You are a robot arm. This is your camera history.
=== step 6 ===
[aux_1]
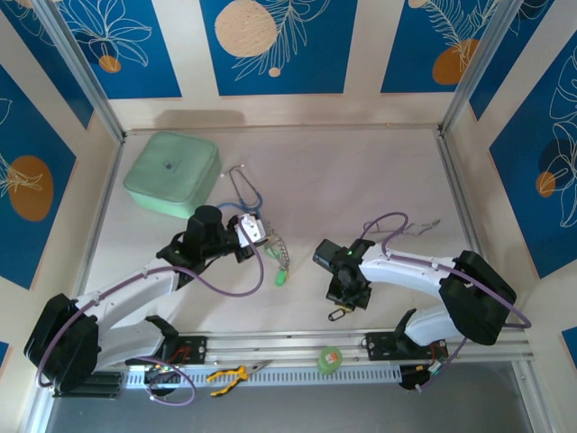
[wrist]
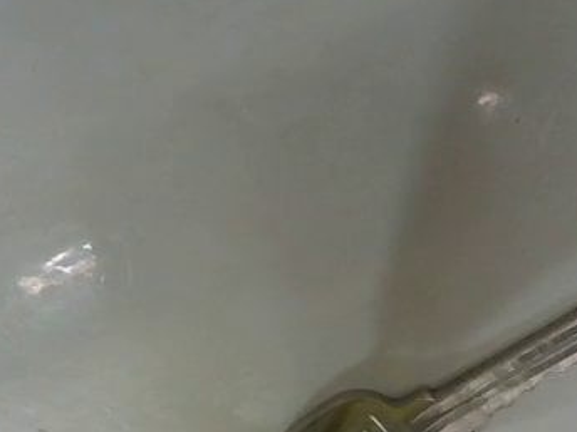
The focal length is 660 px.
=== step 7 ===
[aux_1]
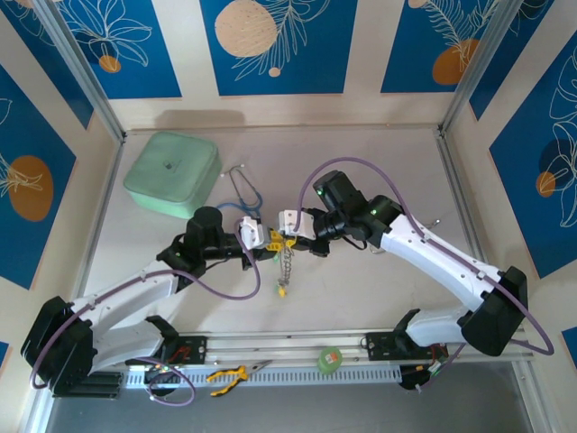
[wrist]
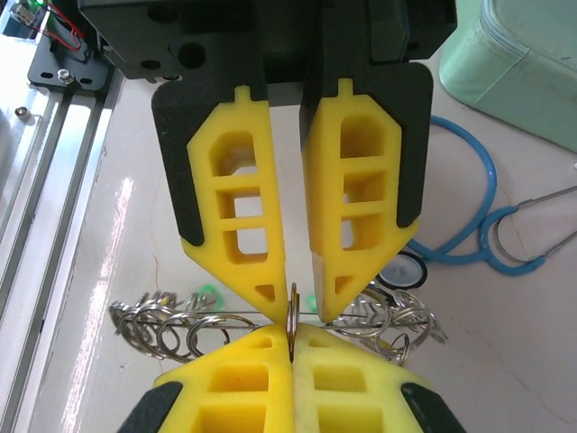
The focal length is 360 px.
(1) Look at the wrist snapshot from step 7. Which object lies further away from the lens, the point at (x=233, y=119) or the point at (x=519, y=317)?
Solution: The point at (x=519, y=317).
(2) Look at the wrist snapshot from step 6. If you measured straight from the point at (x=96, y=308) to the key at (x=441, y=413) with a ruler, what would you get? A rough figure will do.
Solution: 5 centimetres.
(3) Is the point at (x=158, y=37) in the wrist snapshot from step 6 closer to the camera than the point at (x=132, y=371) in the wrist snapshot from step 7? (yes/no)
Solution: Yes.
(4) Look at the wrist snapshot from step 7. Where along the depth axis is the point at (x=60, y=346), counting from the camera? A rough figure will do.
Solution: 27 centimetres.
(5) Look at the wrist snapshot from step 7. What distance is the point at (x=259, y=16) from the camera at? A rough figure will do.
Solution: 8 centimetres.
